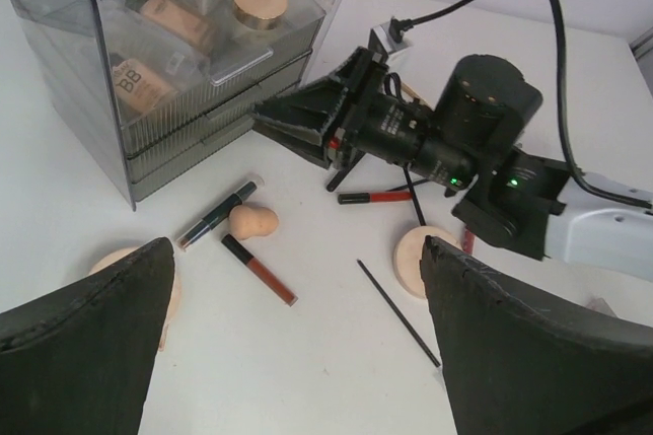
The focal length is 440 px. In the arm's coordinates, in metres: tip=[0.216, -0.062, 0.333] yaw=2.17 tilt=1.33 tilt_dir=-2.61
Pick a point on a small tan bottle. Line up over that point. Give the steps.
Small tan bottle: at (142, 88)
Going straight down, the gripper lands at: (215, 347)
Gap right in the image ≈ -0.089 m
Gap up in the image ≈ 0.190 m
Image right, in the arm's axes = (cos(yaw), sin(yaw)) = (cos(2.17), sin(2.17)) = (-0.564, 0.826)
Image up, in the arm's axes = (-sin(yaw), cos(yaw)) = (-0.826, -0.564)
Move = gap right · image right + gap up · image up = -0.089 · (-0.564, 0.826) + 0.190 · (-0.826, -0.564) = (-0.107, -0.181) m
Target = tip + move = (0.216, -0.062) + (-0.107, -0.181) = (0.109, -0.243) m
Distance to move = √((-0.107)² + (-0.181)²) = 0.210 m
Lined up to begin with (within 0.02 m)? 0.210 ≥ 0.02, so no
